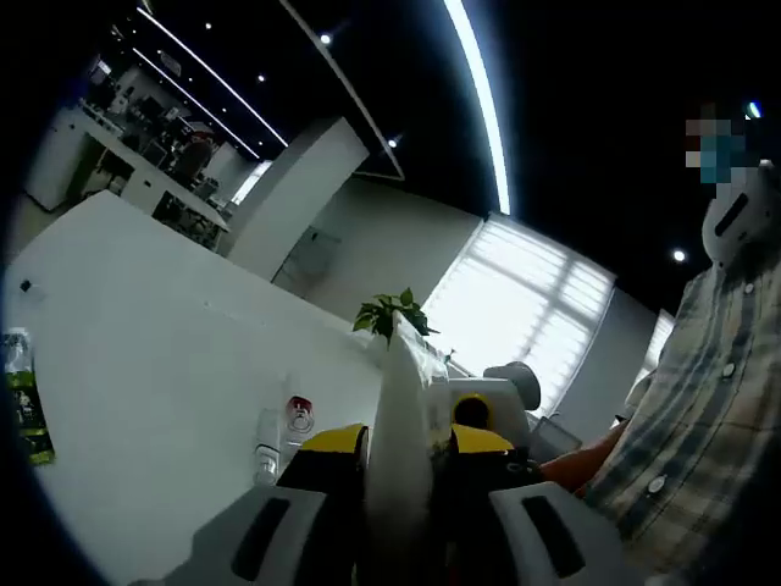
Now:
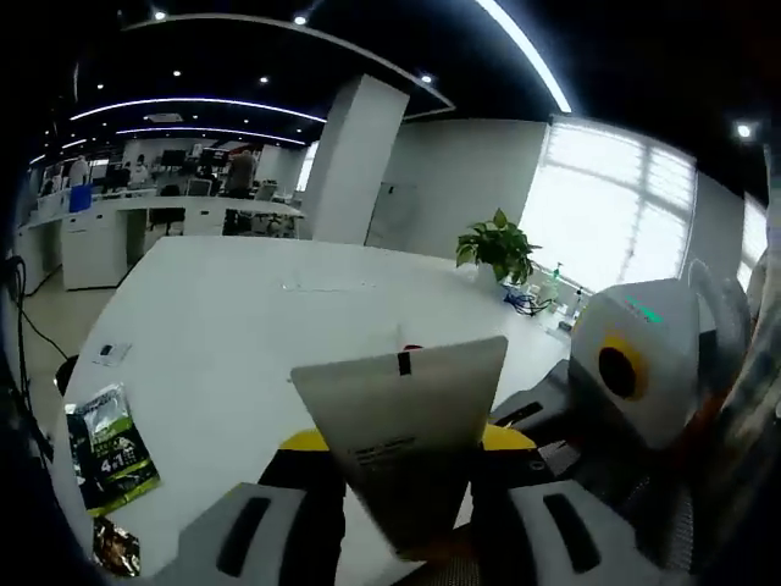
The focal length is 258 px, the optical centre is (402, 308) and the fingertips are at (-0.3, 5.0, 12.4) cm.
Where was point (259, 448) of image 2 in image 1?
[143, 460]
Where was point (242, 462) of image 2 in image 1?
[128, 469]
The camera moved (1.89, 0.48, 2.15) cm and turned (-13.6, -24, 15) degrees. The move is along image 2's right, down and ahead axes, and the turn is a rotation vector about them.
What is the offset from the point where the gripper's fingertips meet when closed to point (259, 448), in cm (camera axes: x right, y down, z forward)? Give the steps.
In image 1: (143, 460)
Lens distortion: too large to triangulate
Estimated depth ≈ 19.9 cm
Right of the camera ≈ -14.2 cm
Down from the camera ≈ 13.9 cm
From the fingertips = (right, down, depth) - fingertips = (-14.2, 13.9, 19.9) - (-0.3, 5.0, 12.4) = (-13.9, 8.9, 7.5) cm
Between the fingers? no
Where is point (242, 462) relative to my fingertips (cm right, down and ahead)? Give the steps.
In image 1: (128, 469)
Lens distortion: too large to triangulate
Estimated depth ≈ 17.7 cm
Right of the camera ≈ -15.2 cm
Down from the camera ≈ 14.5 cm
From the fingertips = (right, down, depth) - fingertips = (-15.2, 14.5, 17.7) - (-0.3, 5.0, 12.4) = (-14.9, 9.5, 5.3) cm
Between the fingers? no
